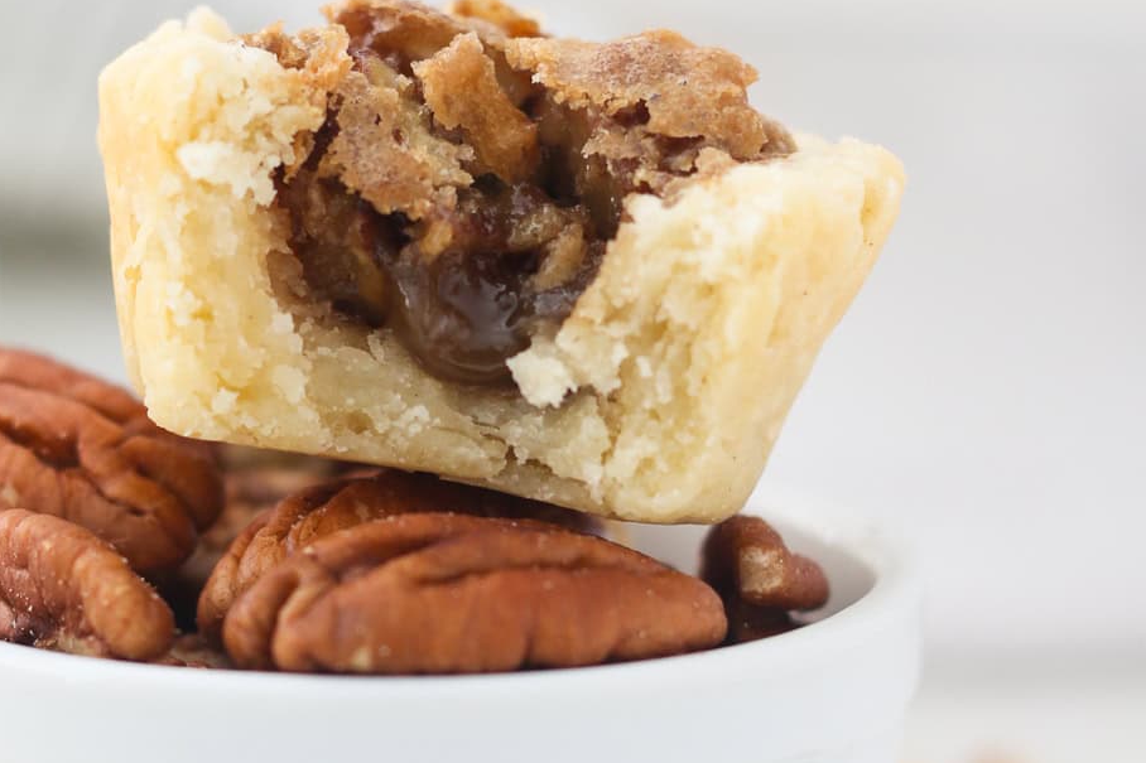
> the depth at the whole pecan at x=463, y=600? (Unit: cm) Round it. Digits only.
25
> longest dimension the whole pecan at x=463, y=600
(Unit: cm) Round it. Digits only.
3
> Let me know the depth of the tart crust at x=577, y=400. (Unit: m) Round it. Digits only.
0.26
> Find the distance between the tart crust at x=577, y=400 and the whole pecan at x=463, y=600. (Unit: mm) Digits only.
18
